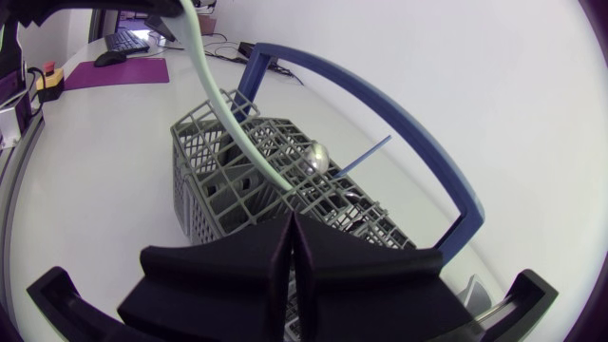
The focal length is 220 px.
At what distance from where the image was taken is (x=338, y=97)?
77.3 centimetres

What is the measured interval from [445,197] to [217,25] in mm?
2182

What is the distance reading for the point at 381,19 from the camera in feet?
1.906

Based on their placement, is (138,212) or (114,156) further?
(114,156)

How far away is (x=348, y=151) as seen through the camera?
54.8 centimetres

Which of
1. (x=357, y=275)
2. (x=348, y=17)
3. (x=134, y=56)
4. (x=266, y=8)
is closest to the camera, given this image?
(x=357, y=275)

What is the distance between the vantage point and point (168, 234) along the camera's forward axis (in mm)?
210

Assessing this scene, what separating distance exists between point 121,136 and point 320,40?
2.630 feet

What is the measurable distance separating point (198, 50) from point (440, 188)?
653 millimetres

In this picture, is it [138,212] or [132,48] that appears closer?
[138,212]

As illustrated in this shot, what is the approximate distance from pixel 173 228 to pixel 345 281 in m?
0.246

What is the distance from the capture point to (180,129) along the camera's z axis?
177 millimetres

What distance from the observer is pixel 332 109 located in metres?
0.777

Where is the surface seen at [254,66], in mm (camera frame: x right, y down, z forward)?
(-37, -85, 182)

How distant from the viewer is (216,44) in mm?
1025

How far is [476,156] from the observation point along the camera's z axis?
0.428m

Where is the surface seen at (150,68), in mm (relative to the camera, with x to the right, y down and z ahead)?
(-447, -283, 515)

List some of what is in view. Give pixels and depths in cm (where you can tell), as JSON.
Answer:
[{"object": "thin blue stick", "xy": [366, 155]}, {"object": "shiny metal spoon", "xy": [316, 155], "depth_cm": 18.3}]
